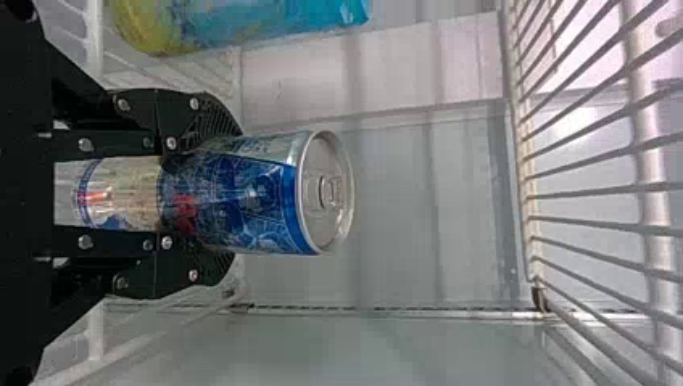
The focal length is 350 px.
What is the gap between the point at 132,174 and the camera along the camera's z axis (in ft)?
0.472

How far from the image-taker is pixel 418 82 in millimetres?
339

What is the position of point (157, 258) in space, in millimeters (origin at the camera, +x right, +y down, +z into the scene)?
(-69, 24, 127)

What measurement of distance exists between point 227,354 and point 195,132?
16.2 centimetres

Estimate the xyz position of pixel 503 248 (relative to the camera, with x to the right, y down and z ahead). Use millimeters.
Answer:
(146, 54, 327)

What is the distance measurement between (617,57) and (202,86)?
0.372 metres

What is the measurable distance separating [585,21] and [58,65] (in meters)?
0.355

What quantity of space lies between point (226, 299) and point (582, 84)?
0.381 metres

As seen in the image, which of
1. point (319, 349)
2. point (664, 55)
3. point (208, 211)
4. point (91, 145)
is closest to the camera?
point (91, 145)

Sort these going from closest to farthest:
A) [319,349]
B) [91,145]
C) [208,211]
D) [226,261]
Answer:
[91,145] → [208,211] → [226,261] → [319,349]

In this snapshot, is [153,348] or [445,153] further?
[445,153]

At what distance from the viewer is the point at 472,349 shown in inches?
8.93

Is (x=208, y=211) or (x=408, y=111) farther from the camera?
(x=408, y=111)

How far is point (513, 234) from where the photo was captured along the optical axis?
32.6 cm

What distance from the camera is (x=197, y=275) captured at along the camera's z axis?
14.8 centimetres

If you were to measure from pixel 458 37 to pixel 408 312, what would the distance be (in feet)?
0.848

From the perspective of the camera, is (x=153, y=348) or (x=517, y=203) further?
(x=517, y=203)

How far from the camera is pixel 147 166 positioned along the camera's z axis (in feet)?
0.471

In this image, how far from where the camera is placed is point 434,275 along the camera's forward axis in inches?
13.32

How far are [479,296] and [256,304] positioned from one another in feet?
0.710

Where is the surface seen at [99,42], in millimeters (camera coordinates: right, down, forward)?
(-148, -89, 207)

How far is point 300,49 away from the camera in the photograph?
1.195 ft

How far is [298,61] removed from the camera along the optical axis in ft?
1.195
